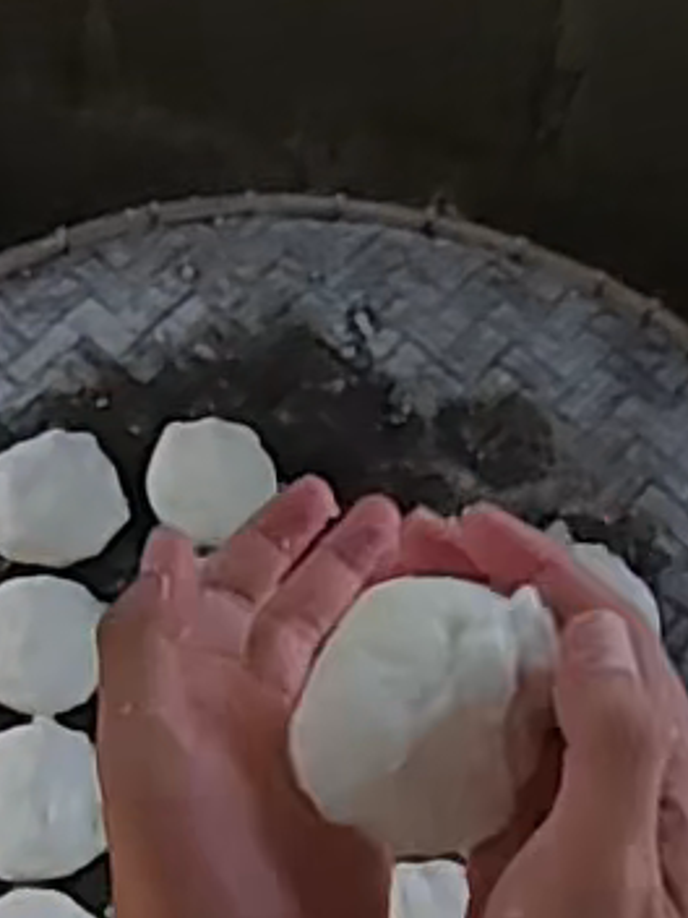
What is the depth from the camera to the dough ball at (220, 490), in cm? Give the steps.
Edges: (145, 481), (278, 481)
Real size across the line of sight ≈ 8.1 cm
Size in the image = 278 - 145 = 133 px
Focal length ≈ 1500 px
Depth = focal length · real size / size in the image = 1500 · 8.1 / 133 = 91.4 cm
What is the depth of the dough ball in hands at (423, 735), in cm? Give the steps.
Edges: (417, 576), (417, 859)
Real size across the line of sight ≈ 6.9 cm
Size in the image = 859 - 576 = 283 px
Depth = focal length · real size / size in the image = 1500 · 6.9 / 283 = 36.6 cm
